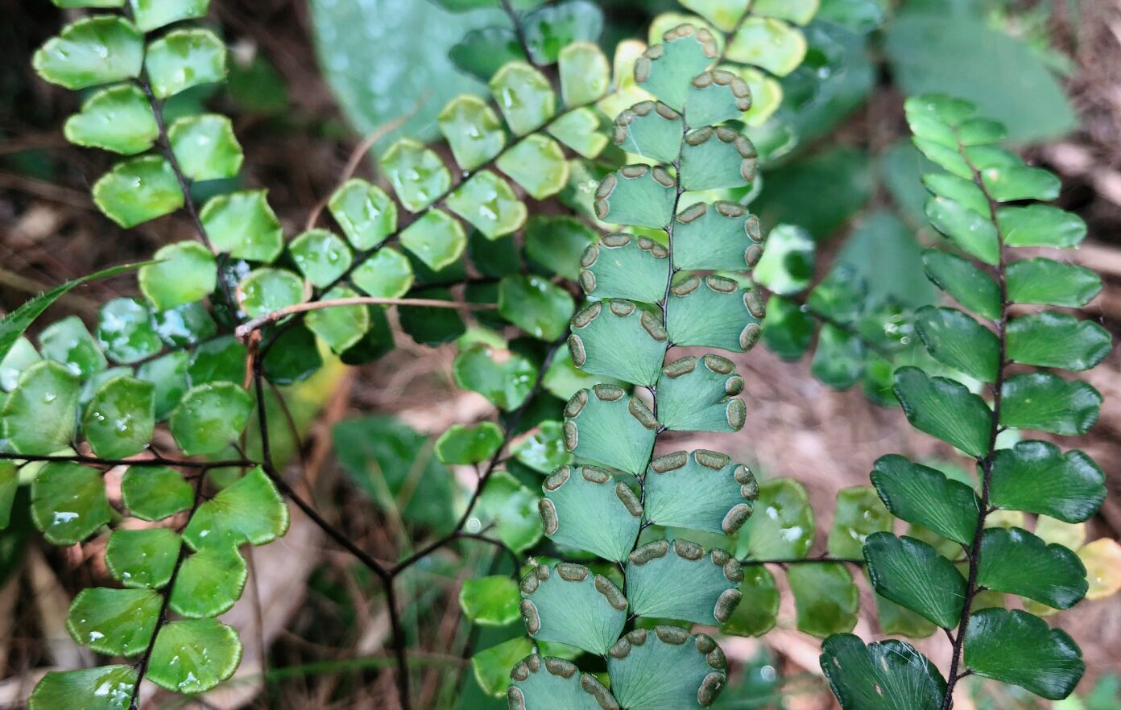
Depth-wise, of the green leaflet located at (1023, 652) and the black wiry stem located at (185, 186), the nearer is the green leaflet.
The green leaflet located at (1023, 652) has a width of 0.008 meters.
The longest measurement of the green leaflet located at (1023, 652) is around 0.014 meters.
